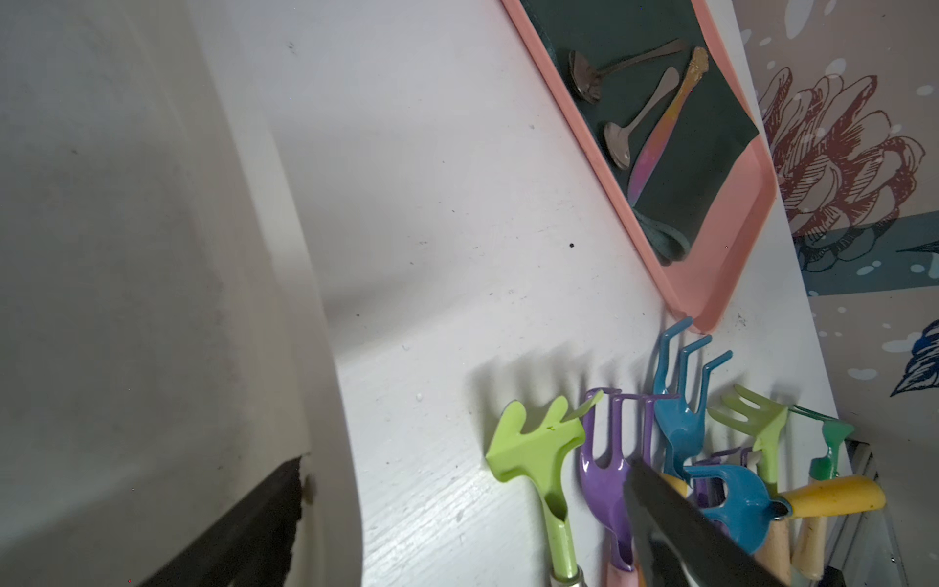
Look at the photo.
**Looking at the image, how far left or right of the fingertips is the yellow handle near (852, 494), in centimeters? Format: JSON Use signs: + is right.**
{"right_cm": 31.5}

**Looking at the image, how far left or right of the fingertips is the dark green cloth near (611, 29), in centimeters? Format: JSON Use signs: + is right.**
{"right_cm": 12.3}

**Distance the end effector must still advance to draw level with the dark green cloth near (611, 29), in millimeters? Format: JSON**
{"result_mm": 271}

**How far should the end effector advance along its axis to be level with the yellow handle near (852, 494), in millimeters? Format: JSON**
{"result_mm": 104}

